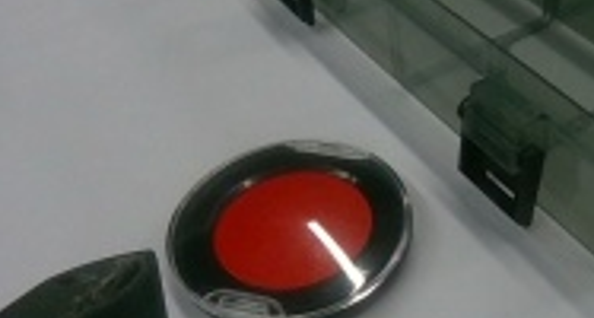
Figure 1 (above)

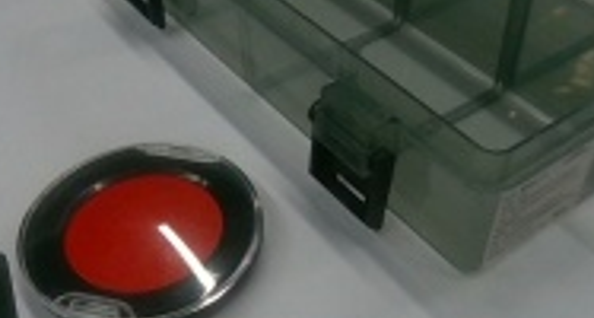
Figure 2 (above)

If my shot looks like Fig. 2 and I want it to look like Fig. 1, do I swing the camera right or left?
left
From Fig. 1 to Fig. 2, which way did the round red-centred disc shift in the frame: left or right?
left
